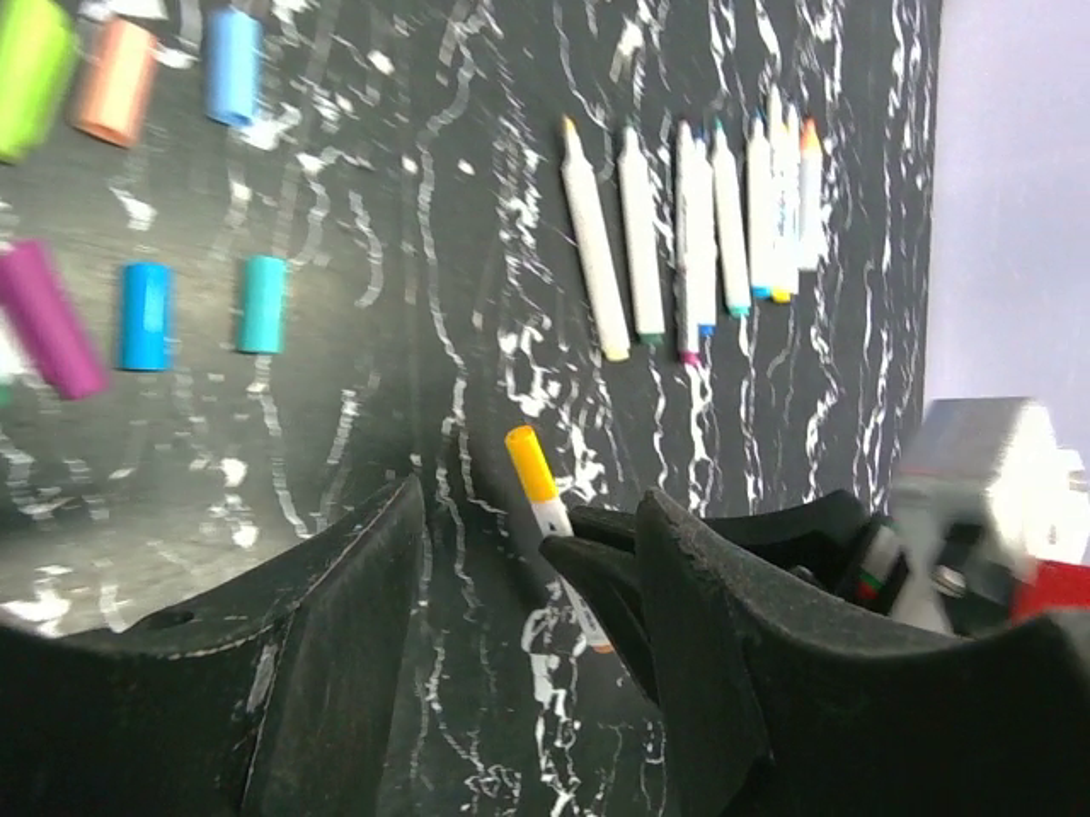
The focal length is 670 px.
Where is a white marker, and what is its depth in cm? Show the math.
Location: (581, 182)
Opposite edges: (566, 118), (618, 361)
Span in the image = √((618 - 566)² + (361 - 118)²) = 249 px
Physical span ≈ 11.4 cm
Depth = focal length × physical span / span in the image = 670 × 11.4 / 249 = 30.7 cm
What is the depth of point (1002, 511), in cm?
13.9
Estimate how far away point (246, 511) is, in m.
0.219
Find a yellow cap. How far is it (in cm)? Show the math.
Location: (523, 446)
Opposite edges: (516, 428), (545, 500)
Span in the image = √((545 - 516)² + (500 - 428)²) = 78 px
Physical span ≈ 3.2 cm
Depth = focal length × physical span / span in the image = 670 × 3.2 / 78 = 27.5 cm
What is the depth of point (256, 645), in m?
0.064
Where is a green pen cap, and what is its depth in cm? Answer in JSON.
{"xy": [40, 50], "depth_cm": 16.5}
